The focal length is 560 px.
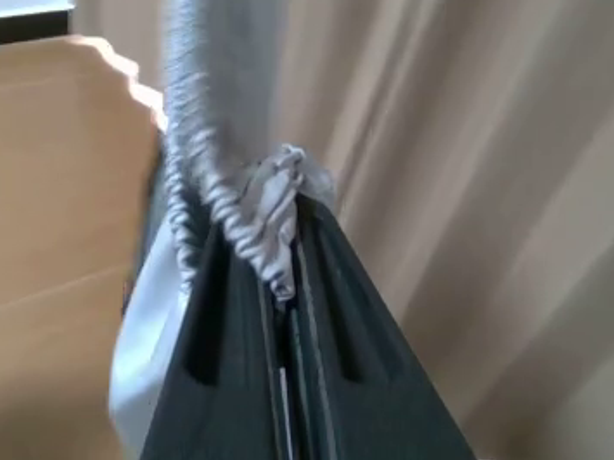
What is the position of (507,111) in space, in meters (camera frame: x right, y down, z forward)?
(0.256, -0.153, 0.763)

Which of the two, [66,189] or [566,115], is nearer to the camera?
[566,115]

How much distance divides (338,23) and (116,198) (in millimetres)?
748

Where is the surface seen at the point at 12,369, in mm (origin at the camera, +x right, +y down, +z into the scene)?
(-570, 272, 1019)

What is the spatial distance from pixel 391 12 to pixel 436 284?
0.443 m

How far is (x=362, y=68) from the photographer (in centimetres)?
93.9

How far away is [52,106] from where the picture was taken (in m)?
1.643

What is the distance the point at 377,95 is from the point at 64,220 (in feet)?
2.763

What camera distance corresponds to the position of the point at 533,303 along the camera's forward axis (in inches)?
32.35

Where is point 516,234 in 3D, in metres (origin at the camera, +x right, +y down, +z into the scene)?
(0.295, 0.006, 0.847)

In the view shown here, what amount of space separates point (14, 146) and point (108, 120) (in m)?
0.288

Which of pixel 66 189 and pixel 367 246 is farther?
pixel 66 189

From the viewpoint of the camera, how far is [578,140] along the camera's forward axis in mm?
730

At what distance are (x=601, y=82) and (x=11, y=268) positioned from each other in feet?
3.766

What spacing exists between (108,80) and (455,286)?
136.4 cm

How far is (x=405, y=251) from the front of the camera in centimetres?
101.1

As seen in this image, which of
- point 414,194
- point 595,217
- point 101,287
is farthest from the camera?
point 101,287

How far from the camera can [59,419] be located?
971mm

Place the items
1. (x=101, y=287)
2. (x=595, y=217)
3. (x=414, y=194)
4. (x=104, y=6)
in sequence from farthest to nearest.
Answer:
(x=104, y=6), (x=101, y=287), (x=414, y=194), (x=595, y=217)

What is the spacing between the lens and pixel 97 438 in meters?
0.963

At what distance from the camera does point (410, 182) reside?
0.971 metres

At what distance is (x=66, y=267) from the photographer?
1224 mm

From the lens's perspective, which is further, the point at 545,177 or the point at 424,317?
the point at 424,317
